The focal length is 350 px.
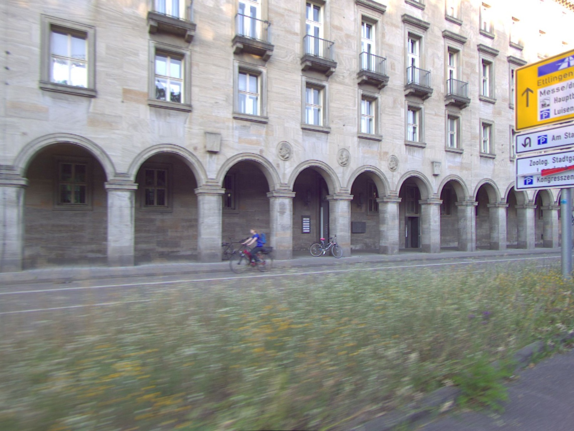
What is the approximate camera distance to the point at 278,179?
1720 cm

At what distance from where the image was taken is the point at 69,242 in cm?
1584

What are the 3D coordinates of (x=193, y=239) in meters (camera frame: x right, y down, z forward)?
(-4.95, 1.22, 18.56)

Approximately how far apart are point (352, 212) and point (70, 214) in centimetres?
1630

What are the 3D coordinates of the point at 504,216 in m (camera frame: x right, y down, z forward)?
(19.84, 0.09, 32.52)

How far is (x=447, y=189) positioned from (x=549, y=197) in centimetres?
894

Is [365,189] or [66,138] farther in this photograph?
[365,189]

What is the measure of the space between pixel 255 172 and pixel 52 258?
10636 millimetres

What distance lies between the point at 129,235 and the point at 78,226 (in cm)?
395

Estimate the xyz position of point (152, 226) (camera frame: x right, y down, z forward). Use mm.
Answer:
(-6753, 545, 17619)

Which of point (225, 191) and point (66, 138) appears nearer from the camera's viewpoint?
point (66, 138)

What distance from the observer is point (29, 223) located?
15132 mm

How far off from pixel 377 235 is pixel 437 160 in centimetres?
630

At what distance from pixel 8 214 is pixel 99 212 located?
4491 mm

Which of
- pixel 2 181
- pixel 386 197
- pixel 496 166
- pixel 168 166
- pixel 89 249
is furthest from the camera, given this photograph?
pixel 496 166

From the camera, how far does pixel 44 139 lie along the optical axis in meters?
12.6

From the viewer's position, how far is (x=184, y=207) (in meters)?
18.4

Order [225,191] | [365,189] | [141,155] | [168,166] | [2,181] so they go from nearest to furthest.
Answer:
1. [2,181]
2. [141,155]
3. [168,166]
4. [225,191]
5. [365,189]

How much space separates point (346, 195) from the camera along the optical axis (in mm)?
19141

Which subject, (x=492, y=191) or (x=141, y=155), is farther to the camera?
(x=492, y=191)

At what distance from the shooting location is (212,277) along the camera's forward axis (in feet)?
37.0

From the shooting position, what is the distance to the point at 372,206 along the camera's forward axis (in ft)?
89.4

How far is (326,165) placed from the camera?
18592mm
